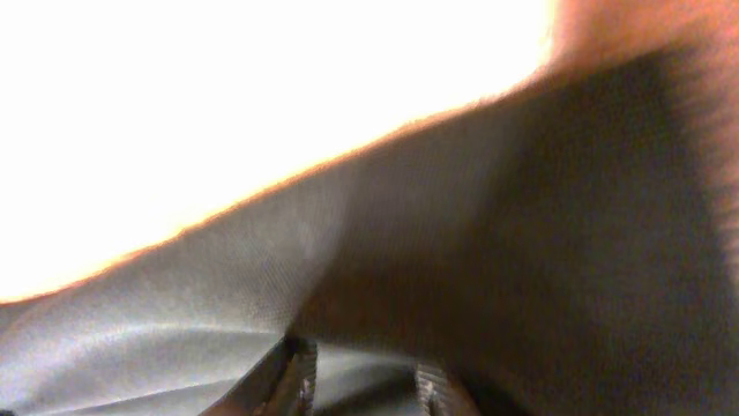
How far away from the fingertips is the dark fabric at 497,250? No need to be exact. 5 cm
